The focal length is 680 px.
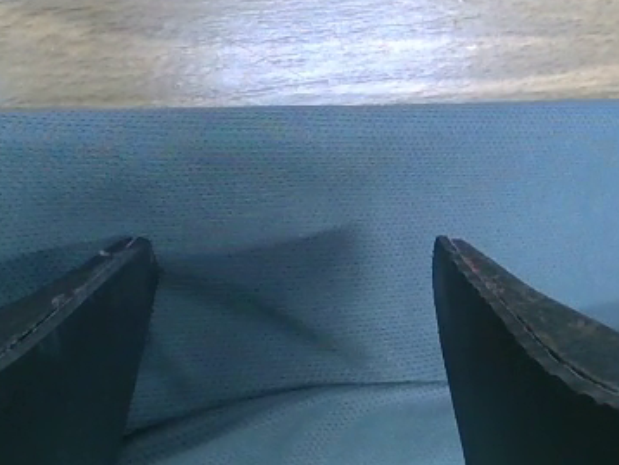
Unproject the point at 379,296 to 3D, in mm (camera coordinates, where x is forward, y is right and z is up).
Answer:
(176, 18, -16)

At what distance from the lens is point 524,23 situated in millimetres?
179

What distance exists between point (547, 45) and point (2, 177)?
14.2cm

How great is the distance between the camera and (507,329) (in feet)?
0.307

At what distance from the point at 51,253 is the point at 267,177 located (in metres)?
0.051

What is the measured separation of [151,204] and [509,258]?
0.328 feet

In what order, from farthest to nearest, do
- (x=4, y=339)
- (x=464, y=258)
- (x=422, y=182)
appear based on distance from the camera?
(x=422, y=182) > (x=464, y=258) > (x=4, y=339)

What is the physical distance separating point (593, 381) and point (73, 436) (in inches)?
2.94

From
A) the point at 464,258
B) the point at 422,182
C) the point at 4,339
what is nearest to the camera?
the point at 4,339

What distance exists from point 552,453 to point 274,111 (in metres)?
0.104

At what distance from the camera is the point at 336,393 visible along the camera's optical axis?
0.176 metres

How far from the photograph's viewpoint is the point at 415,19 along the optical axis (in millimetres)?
167

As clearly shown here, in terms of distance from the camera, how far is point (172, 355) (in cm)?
16.5

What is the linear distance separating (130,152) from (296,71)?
0.043 m

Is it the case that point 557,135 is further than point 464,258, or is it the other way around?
point 557,135

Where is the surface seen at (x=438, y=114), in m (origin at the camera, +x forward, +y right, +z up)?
(0.175, 0.034, 0.031)

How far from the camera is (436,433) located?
0.618 ft

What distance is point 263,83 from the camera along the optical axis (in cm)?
15.7

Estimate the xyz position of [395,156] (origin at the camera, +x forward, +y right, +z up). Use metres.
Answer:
(0.172, 0.022, 0.020)

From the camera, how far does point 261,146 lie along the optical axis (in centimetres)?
15.9

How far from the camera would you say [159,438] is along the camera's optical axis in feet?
0.546

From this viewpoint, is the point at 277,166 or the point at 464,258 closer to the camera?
the point at 464,258

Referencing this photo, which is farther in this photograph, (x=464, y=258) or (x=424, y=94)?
(x=424, y=94)
